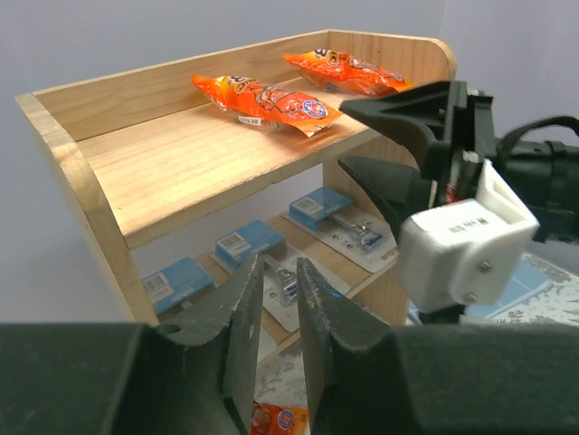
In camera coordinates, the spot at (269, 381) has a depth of 59cm.
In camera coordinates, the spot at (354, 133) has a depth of 32cm.
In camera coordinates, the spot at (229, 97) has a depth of 36cm.
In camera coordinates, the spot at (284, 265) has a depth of 48cm.
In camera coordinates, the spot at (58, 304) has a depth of 59cm.
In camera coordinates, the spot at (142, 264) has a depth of 66cm.
